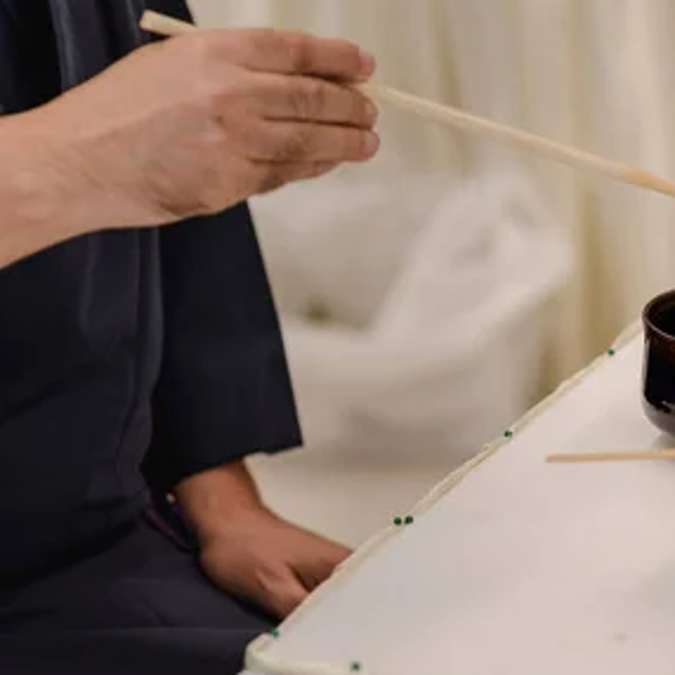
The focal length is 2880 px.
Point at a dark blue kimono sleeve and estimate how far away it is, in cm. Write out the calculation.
Position in the image: (218, 352)
Edges: (215, 466), (218, 215)
Span in pixels = √((218 - 215)² + (466 - 215)²) = 251 px
Actual span ≈ 16.1 cm
Distance = focal length · actual span / span in pixels = 2880 · 16.1 / 251 = 184.7 cm
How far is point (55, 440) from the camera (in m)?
1.70
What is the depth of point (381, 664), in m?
1.31
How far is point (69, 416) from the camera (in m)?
1.71
